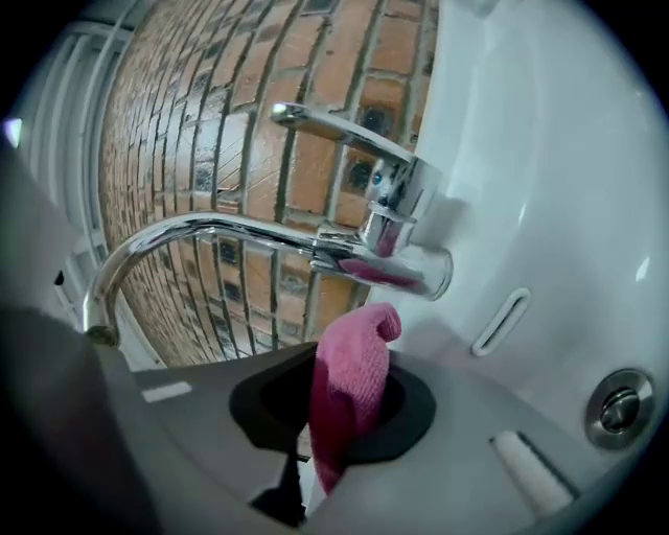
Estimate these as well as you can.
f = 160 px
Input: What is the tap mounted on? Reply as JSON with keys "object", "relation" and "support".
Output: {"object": "tap", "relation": "on", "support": "white sink"}
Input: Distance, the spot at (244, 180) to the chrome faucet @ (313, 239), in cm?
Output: 15.8
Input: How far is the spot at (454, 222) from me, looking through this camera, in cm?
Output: 11.2
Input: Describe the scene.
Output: A fisheye view, turned on its side, shows a white sink with a shiny curved tap and a metal drain. Behind it is a wall of reddish-brown brick, with white slatted bars off to the side. A grey gripper with a black opening is in the foreground, with a pink fabric item at it.
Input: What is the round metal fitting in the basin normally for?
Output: Draining water
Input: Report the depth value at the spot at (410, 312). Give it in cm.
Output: 13.9
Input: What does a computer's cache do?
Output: It keeps frequently used data close at hand so it can be accessed faster.
